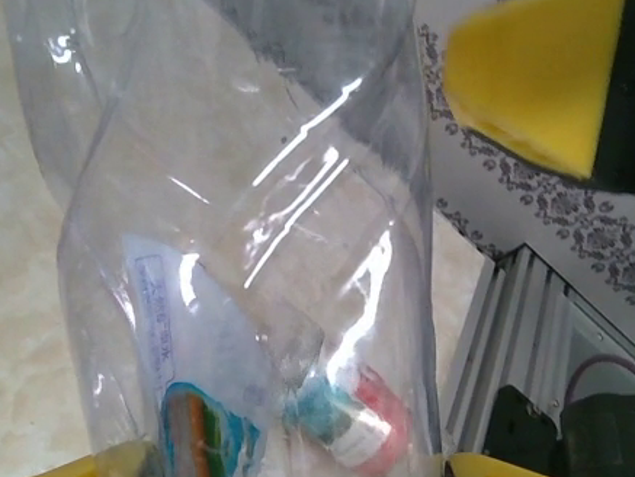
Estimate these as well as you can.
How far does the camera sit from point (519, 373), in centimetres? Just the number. 56.4
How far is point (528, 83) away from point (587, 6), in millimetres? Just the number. 25
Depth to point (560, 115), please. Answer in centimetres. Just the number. 16.2
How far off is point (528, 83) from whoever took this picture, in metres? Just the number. 0.155
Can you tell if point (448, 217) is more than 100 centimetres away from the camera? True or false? False.
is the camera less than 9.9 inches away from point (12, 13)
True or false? False.
